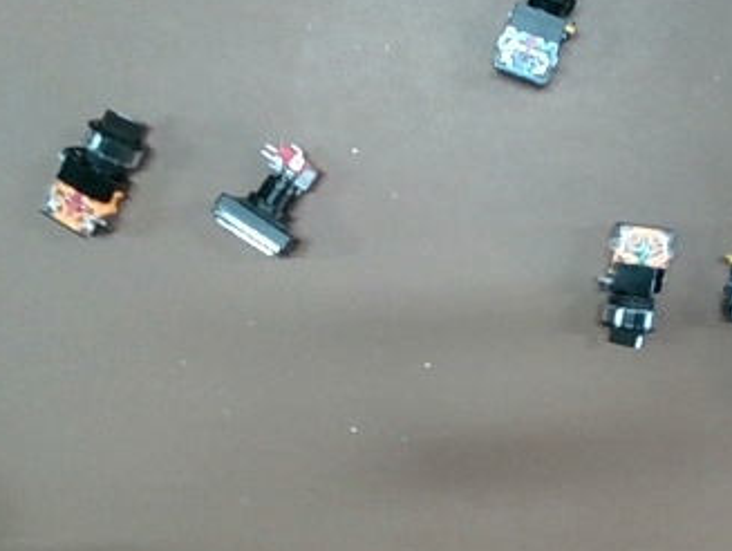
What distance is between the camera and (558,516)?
0.571m

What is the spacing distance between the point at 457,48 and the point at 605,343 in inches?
8.23

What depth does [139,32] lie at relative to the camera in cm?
57.5

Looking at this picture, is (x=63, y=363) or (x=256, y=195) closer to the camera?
(x=256, y=195)

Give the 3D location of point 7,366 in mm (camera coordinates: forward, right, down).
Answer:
(620, -238, 63)

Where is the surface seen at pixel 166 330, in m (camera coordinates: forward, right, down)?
(0.598, -0.130, 0.038)

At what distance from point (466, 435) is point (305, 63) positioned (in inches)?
10.23

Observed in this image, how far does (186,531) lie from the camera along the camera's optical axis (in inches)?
24.24

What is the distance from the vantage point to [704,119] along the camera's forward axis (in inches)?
20.64

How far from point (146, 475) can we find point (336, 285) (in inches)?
7.50

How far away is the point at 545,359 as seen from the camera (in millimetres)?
560

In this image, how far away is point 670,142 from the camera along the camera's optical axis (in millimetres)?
529

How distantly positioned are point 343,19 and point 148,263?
0.201 m

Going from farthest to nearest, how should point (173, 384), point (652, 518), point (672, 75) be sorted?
1. point (173, 384)
2. point (652, 518)
3. point (672, 75)

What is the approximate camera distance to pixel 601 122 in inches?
21.06

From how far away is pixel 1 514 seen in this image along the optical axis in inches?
25.04

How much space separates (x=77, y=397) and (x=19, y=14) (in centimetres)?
24.6

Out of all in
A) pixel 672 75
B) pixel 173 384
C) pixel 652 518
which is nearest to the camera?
pixel 672 75

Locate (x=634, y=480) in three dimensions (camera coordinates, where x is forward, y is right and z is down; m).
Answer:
(0.560, 0.181, 0.138)

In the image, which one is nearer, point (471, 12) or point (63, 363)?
point (471, 12)

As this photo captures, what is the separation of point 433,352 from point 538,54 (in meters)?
0.198

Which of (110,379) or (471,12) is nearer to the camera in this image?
(471,12)

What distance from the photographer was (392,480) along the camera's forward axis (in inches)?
23.11
